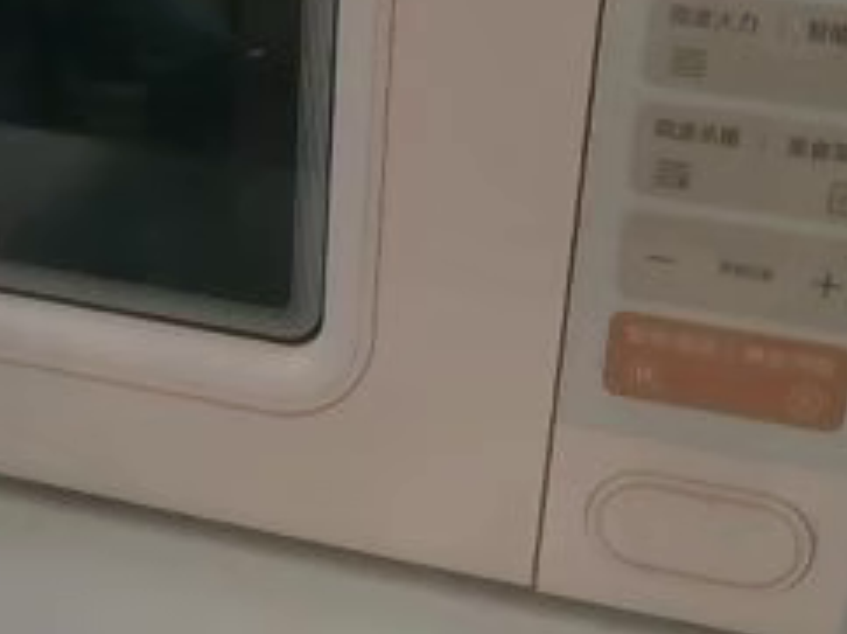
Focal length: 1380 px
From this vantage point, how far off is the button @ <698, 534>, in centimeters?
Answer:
Somewhere near 34.9 centimeters.
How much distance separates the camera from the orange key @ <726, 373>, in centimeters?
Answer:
It's 33.1 centimeters away.
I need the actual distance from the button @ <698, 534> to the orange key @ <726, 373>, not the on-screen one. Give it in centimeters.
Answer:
roughly 4.6 centimeters
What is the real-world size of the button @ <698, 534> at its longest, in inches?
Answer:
Best guess, 2.2 inches.
